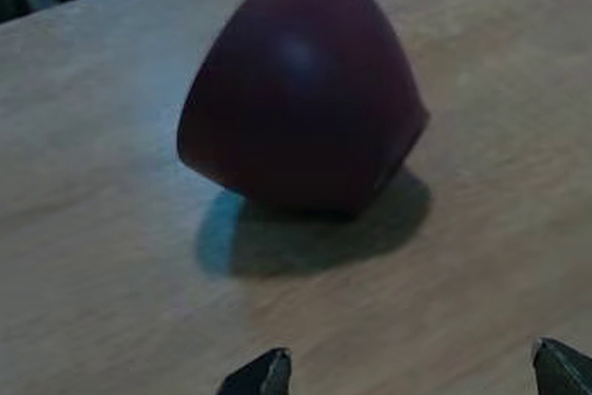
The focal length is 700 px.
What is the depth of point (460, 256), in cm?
23.8
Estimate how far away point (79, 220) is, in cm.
27.0
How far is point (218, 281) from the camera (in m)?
0.240
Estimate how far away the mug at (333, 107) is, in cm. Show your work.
Actual size ≈ 7.3 cm
Edges: (218, 34), (407, 155)
Apparent size = sqrt((407 - 218)^2 + (155 - 34)^2) = 224 px
Distance from the camera = focal length * actual size / apparent size = 700 * 7.3 / 224 = 22.8 cm
